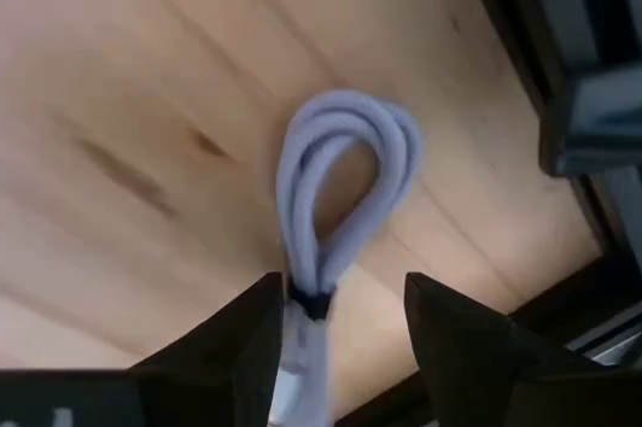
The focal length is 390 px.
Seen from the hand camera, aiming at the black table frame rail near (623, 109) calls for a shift up.
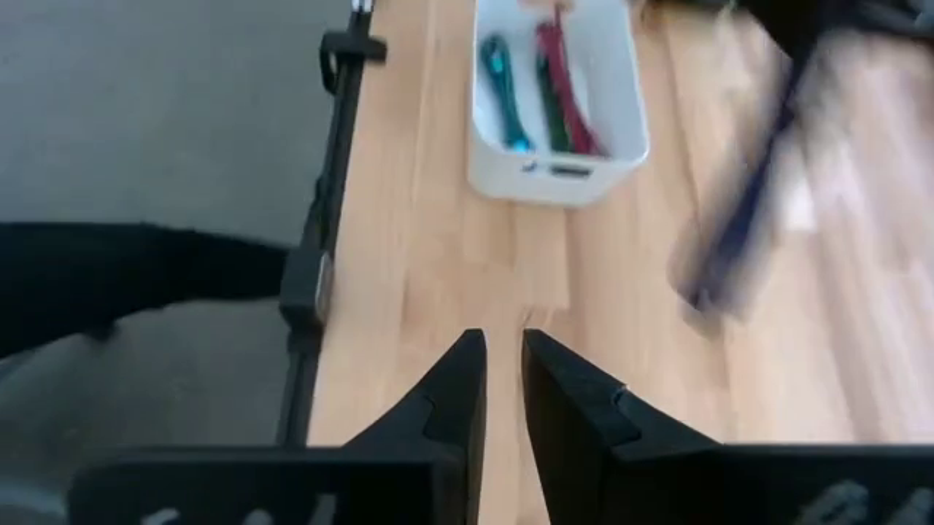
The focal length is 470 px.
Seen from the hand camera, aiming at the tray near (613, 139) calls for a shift up.
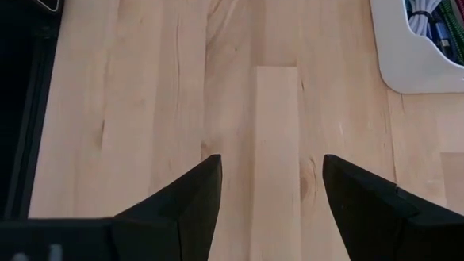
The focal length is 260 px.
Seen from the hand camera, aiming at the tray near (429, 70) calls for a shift up.
